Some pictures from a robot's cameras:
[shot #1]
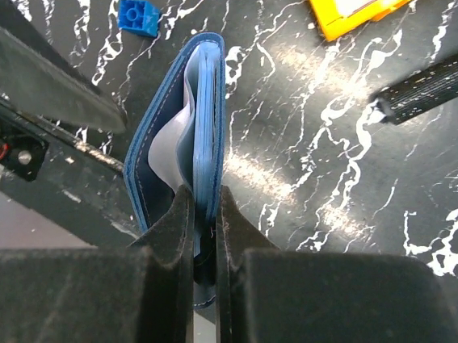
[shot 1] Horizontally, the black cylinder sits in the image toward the right.
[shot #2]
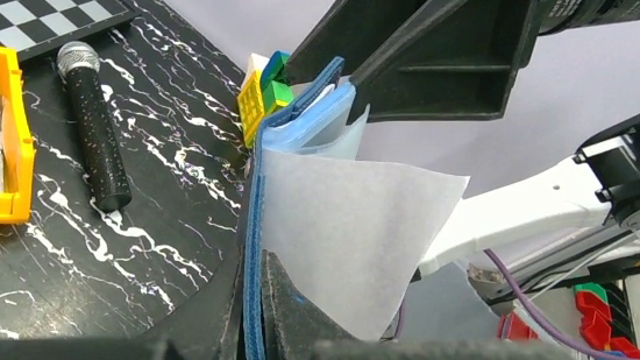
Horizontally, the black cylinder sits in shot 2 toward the left.
